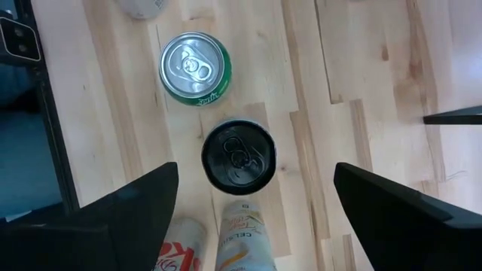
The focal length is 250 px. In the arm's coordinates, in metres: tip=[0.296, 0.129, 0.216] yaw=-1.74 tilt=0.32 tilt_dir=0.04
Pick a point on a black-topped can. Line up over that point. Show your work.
Black-topped can: at (239, 157)
Where the gripper would land: (259, 154)
Gap right in the picture ≈ -0.015 m
Gap up in the picture ≈ -0.003 m
Picture right, in the arm's axes = (cos(yaw), sin(yaw)) = (cos(-1.74), sin(-1.74)) = (-0.168, -0.986)
Picture up, in the arm's axes = (-sin(yaw), cos(yaw)) = (0.986, -0.168)
Move = gap right × picture right + gap up × picture up = -0.015 × (-0.168, -0.986) + (-0.003) × (0.986, -0.168) = (0.000, 0.015) m
Goal = tip + move = (0.296, 0.129) + (0.000, 0.015) = (0.296, 0.144) m
Distance to move = √(0.000² + 0.015²) = 0.015 m
Already lined up (within 0.02 m)? 0.015 < 0.02, so yes
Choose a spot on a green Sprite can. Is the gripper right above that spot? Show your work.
Green Sprite can: at (194, 66)
Where the gripper would land: (259, 154)
Gap right in the picture ≈ -0.054 m
Gap up in the picture ≈ 0.069 m
Picture right, in the arm's axes = (cos(yaw), sin(yaw)) = (cos(-1.74), sin(-1.74)) = (-0.168, -0.986)
Picture up, in the arm's axes = (-sin(yaw), cos(yaw)) = (0.986, -0.168)
Move = gap right × picture right + gap up × picture up = -0.054 × (-0.168, -0.986) + 0.069 × (0.986, -0.168) = (0.077, 0.042) m
Goal = tip + move = (0.296, 0.129) + (0.077, 0.042) = (0.373, 0.171) m
Distance to move = √(0.077² + 0.042²) = 0.088 m
Lined up (within 0.02 m)? 0.088 ≥ 0.02, so no
